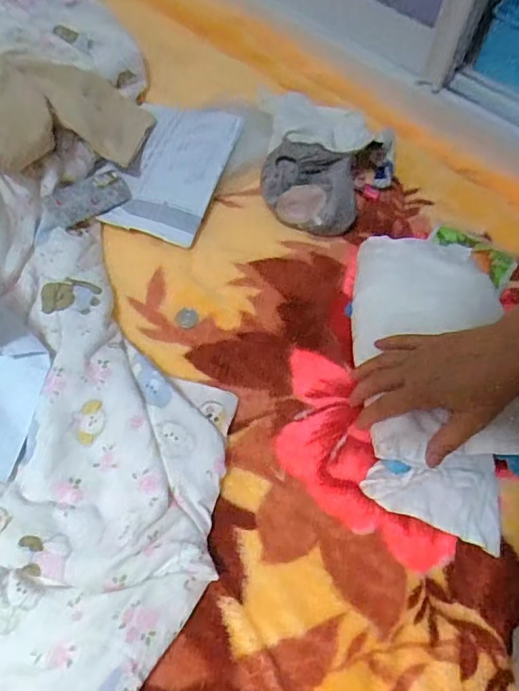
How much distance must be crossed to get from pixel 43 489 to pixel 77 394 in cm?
8.4

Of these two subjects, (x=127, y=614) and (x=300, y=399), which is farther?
(x=300, y=399)

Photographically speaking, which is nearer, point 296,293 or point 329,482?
point 329,482

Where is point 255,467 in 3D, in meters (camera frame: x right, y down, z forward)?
(-0.004, 0.113, 0.479)

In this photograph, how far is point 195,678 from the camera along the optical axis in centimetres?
39.8

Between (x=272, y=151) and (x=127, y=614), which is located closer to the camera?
(x=127, y=614)

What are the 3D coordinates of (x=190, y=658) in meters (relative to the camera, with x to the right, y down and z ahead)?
(-0.054, 0.244, 0.405)

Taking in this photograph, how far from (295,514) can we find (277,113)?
518mm

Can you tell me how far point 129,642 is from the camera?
377 mm

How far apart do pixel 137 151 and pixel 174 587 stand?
492 mm

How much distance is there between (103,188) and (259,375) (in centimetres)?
29.1

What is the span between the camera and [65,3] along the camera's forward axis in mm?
777

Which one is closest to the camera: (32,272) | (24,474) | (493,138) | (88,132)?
(24,474)

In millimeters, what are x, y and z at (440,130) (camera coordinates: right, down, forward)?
(246, -293, 706)

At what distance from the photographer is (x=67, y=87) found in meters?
0.603

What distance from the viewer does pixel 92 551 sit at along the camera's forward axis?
0.397 metres

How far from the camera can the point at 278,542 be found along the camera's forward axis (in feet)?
1.481

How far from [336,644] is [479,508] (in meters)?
0.178

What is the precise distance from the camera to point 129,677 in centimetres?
37.1

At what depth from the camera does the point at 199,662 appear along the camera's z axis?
0.403 m

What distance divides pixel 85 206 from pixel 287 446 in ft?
1.153

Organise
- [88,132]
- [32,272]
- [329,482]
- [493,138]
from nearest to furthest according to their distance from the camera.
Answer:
[329,482] < [32,272] < [88,132] < [493,138]

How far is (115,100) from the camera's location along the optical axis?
66.2 centimetres
